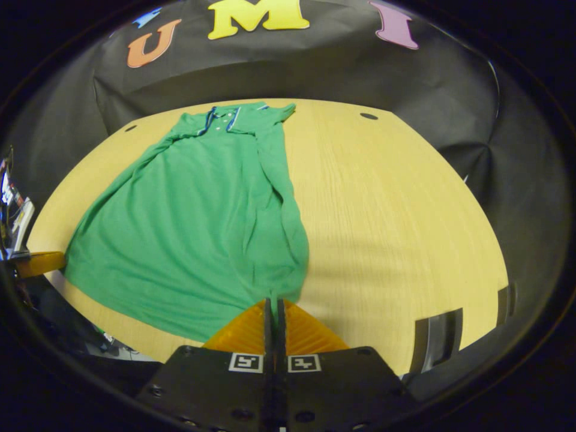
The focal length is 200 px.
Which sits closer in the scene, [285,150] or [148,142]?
[285,150]

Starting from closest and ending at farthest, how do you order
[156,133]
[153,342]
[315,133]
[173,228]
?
[153,342], [173,228], [315,133], [156,133]

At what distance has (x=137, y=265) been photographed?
160 millimetres

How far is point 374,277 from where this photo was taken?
6.71 inches

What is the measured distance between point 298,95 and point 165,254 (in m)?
0.673

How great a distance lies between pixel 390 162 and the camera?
0.297 m

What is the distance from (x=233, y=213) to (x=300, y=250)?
91 mm

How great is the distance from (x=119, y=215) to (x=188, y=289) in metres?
0.180

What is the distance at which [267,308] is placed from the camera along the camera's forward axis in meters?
0.122

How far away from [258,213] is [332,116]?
39.2 centimetres

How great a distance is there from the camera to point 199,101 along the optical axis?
21.76 inches

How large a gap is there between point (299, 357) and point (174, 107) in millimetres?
899

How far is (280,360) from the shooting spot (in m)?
0.065

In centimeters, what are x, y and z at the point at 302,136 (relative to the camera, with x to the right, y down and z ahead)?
(3.0, -17.4, 34.0)

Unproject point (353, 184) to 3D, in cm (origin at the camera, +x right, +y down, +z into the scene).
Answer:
(9.2, -5.0, 25.5)

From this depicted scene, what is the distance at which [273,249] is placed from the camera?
0.610 ft

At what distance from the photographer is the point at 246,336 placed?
0.086m

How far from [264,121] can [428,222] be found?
37.9 cm

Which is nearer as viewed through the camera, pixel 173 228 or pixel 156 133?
pixel 173 228

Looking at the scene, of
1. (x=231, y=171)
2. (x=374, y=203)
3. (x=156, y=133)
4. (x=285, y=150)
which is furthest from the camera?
(x=156, y=133)

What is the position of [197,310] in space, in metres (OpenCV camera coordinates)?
(-0.083, 0.100, 0.144)

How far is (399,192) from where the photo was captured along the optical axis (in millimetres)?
249

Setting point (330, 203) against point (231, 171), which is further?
point (231, 171)
